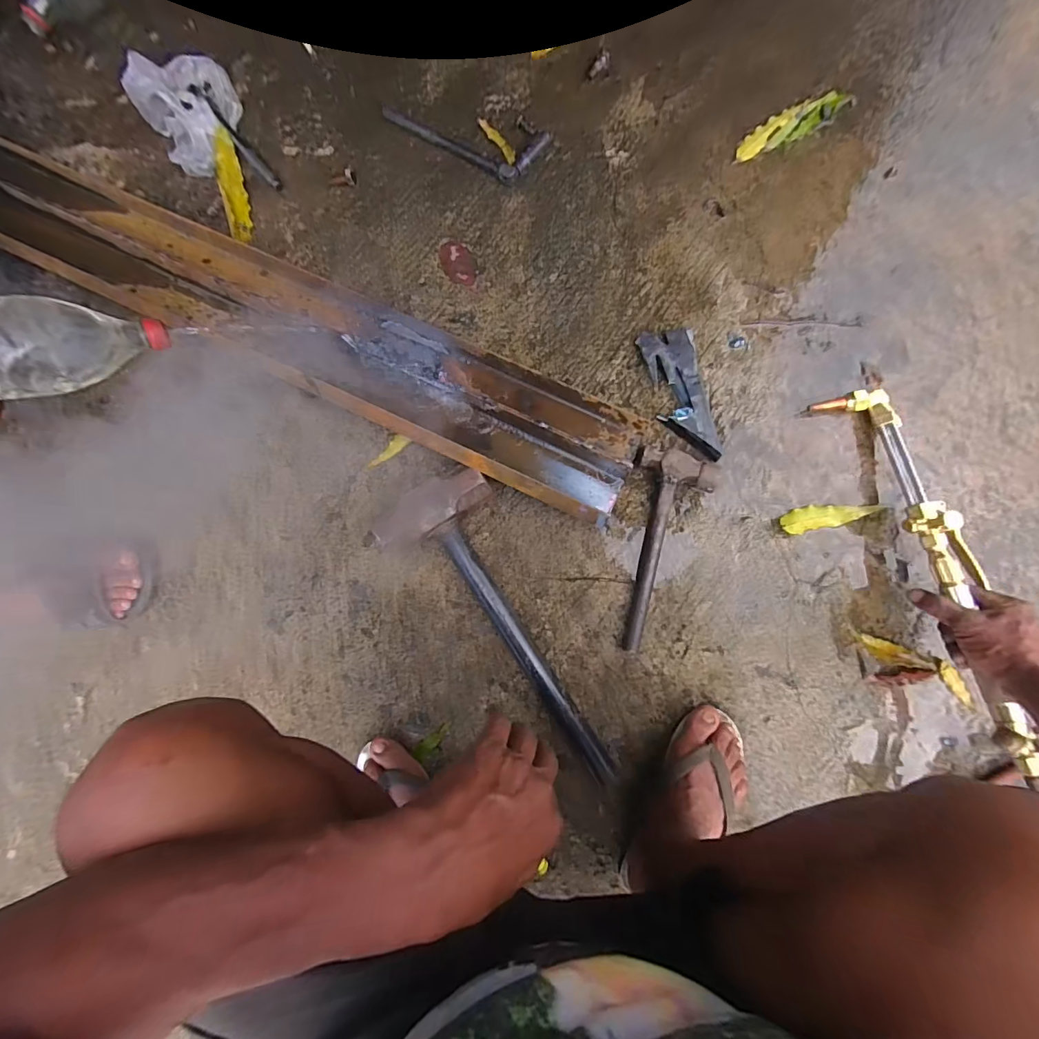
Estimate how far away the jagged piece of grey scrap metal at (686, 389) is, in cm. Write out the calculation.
Edges: (674, 329), (709, 460)
True size parallel to the image plane ≈ 18.3 cm
Size in the image = √((709 − 674)² + (460 − 329)²) = 136 px
Focal length ≈ 450 px
Depth = focal length × true size ÷ size in the image = 450 × 18.3 ÷ 136 = 60.6 cm
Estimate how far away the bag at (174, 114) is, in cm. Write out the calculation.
Edges: (128, 50), (214, 175)
True size parallel to the image plane ≈ 22.0 cm
Size in the image = √((214 − 128)² + (175 − 50)²) = 152 px
Depth = focal length × true size ÷ size in the image = 450 × 22.0 ÷ 152 = 65.1 cm
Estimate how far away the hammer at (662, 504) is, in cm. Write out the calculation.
Edges: (709, 462), (622, 648)
True size parallel to the image plane ≈ 26.9 cm
Size in the image = √((709 − 622)² + (648 − 462)²) = 205 px
Depth = focal length × true size ÷ size in the image = 450 × 26.9 ÷ 205 = 59.0 cm
